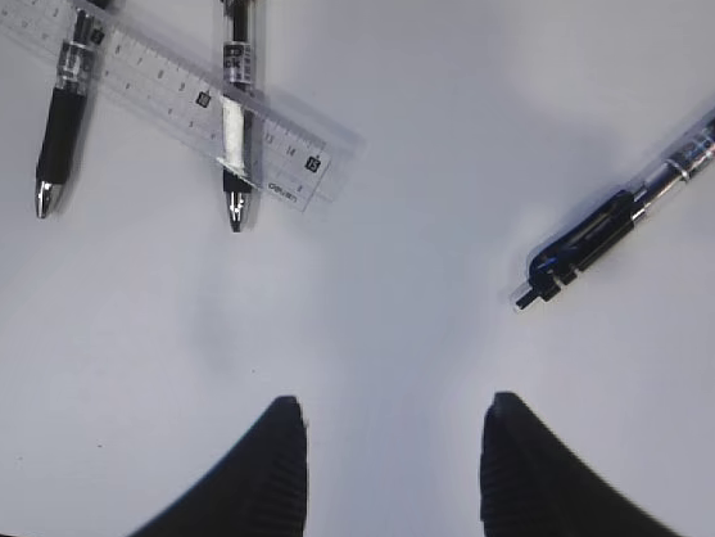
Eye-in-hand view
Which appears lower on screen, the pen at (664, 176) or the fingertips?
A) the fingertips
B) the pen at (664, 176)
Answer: A) the fingertips
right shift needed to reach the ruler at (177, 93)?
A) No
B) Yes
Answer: A) No
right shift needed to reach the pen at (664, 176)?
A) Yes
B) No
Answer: A) Yes
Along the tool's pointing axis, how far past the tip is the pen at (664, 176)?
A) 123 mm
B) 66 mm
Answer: A) 123 mm
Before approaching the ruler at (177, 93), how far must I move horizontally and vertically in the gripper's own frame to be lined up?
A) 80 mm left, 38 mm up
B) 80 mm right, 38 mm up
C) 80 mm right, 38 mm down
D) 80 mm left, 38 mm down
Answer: A) 80 mm left, 38 mm up
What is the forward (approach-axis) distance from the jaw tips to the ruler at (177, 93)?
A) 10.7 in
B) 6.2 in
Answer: B) 6.2 in
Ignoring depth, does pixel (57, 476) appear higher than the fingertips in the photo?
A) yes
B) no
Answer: B) no
